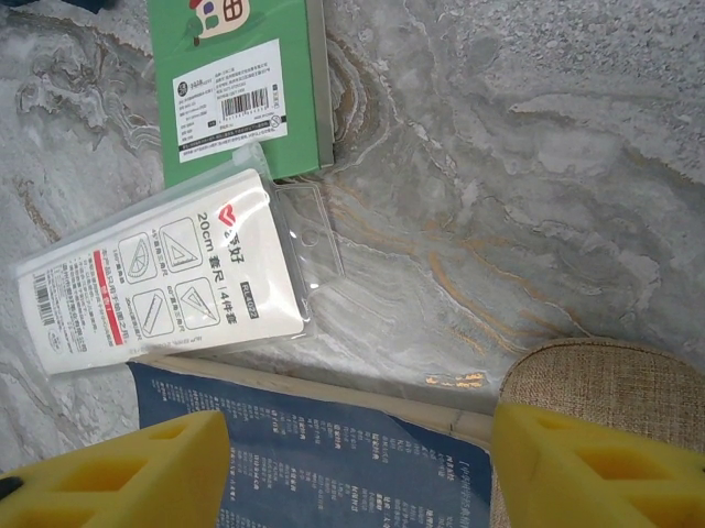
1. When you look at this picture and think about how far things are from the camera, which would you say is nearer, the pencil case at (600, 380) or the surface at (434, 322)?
the pencil case at (600, 380)
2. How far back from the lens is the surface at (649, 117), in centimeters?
13.5cm
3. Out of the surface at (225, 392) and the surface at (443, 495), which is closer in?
the surface at (443, 495)
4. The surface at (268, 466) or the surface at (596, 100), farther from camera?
the surface at (268, 466)
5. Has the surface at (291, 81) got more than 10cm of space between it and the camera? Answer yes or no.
yes
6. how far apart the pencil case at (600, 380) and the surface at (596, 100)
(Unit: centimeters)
9.0cm
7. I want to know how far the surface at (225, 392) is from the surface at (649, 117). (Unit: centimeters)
19.6cm
